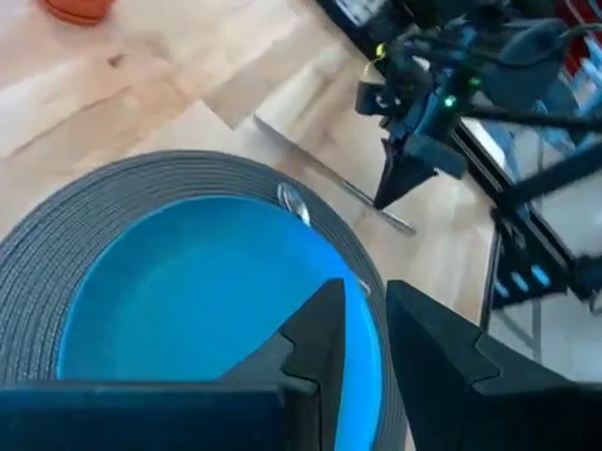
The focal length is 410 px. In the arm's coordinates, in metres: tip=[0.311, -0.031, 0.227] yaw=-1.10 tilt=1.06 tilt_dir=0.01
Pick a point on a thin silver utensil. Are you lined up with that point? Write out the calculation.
Thin silver utensil: pixel (289, 194)
Spot straight below the gripper: (125, 404)
Gap right in the picture ≈ 0.112 m
Gap up in the picture ≈ 0.216 m
Picture right, in the arm's axes = (cos(yaw), sin(yaw)) = (cos(-1.10), sin(-1.10)) = (0.454, -0.891)
Picture up, in the arm's axes = (-sin(yaw), cos(yaw)) = (0.891, 0.454)
Move = gap right · picture right + gap up · picture up = 0.112 · (0.454, -0.891) + 0.216 · (0.891, 0.454) = (0.243, -0.002) m
New position = tip + move = (0.311, -0.031) + (0.243, -0.002) = (0.554, -0.033) m
Distance to move = √(0.243² + (-0.002)²) = 0.243 m
Lined up (within 0.02 m)? 0.243 ≥ 0.02, so no
